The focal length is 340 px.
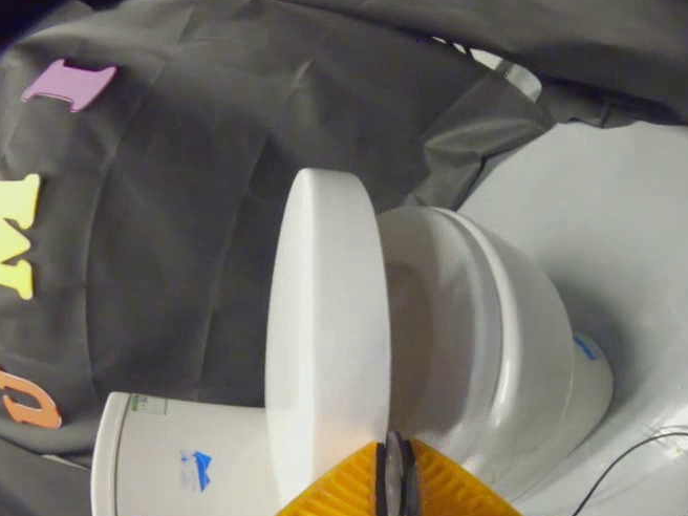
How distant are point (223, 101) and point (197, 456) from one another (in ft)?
3.174

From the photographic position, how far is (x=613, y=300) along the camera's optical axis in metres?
0.431

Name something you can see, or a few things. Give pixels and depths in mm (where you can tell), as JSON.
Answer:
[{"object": "black cloth wall", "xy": [163, 242], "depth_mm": 902}, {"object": "white toilet lid", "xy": [325, 316]}, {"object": "white cistern", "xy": [173, 484], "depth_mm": 340}, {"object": "thin black cable", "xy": [656, 473]}]

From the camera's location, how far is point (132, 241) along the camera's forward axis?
2.817 feet

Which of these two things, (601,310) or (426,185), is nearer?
(601,310)

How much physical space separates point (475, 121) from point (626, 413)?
88.7 cm

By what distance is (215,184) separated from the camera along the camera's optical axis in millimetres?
918

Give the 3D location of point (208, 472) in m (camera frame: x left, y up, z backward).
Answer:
(0.231, -0.362, -0.390)

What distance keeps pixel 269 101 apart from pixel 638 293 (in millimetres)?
1014

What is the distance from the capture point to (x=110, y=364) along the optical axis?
0.897m

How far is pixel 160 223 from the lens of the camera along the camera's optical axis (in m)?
0.884

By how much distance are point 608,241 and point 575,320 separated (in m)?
0.184

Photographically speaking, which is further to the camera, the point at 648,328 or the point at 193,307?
the point at 193,307

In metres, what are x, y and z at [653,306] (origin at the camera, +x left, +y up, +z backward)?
(-0.478, -0.062, -0.355)

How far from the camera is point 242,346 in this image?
1.093 meters

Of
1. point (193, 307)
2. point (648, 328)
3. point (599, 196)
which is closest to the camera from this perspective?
point (648, 328)

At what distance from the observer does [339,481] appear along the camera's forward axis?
0.089 m

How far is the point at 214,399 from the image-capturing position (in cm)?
109.4
